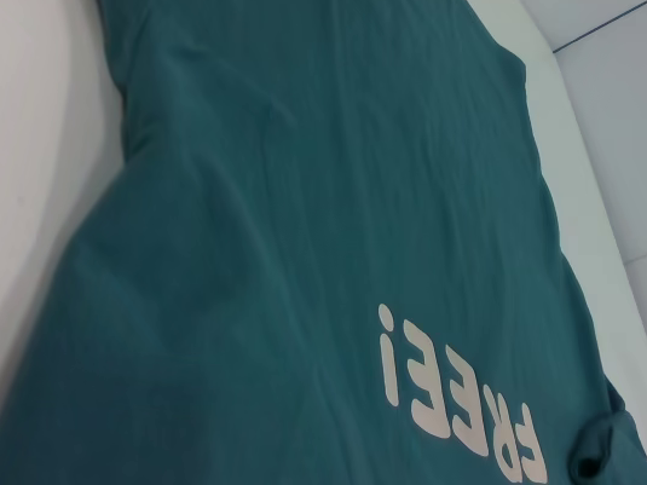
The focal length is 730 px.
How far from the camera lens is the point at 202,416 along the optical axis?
8.00 inches

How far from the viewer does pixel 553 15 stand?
111.5cm

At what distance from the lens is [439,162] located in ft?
1.596

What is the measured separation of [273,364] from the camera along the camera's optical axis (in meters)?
0.239

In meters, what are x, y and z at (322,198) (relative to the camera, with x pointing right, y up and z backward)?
(-0.001, 0.019, -0.327)

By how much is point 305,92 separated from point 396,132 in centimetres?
9.7

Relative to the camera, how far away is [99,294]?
7.57 inches

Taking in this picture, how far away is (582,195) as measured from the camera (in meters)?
0.905

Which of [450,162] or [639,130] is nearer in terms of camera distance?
[450,162]

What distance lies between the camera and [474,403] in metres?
0.379

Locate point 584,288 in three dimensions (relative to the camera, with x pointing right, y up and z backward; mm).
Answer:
(253, -45, -711)

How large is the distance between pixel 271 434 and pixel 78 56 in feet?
0.437

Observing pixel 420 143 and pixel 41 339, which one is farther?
pixel 420 143

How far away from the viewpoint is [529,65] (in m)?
0.931

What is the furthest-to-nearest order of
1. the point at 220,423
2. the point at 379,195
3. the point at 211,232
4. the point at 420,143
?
the point at 420,143, the point at 379,195, the point at 211,232, the point at 220,423

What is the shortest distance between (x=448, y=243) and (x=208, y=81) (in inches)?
8.51

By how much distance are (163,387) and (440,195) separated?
0.984 ft

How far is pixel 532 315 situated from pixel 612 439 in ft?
0.320

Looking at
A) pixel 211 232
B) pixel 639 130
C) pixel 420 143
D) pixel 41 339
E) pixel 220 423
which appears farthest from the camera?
pixel 639 130

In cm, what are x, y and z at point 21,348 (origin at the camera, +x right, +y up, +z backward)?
(-7.2, -2.5, -17.7)

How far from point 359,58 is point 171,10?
19.8 cm

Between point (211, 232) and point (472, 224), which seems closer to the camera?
point (211, 232)

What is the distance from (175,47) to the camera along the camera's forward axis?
0.251m
